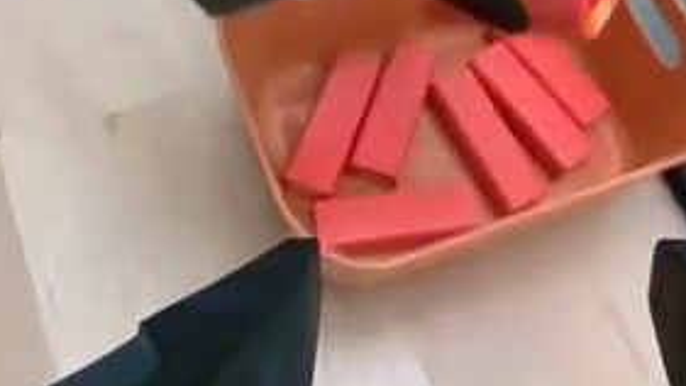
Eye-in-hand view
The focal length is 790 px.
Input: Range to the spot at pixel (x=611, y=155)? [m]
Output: 0.397 metres.
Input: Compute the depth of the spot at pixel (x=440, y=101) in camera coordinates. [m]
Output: 0.390 metres.
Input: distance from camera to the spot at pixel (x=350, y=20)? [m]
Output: 0.382 metres.
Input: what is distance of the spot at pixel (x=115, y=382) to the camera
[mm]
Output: 67 millimetres.
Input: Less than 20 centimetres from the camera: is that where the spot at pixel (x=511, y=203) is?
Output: No.
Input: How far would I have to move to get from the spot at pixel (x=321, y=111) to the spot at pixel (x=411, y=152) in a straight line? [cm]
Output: 4.9 centimetres.
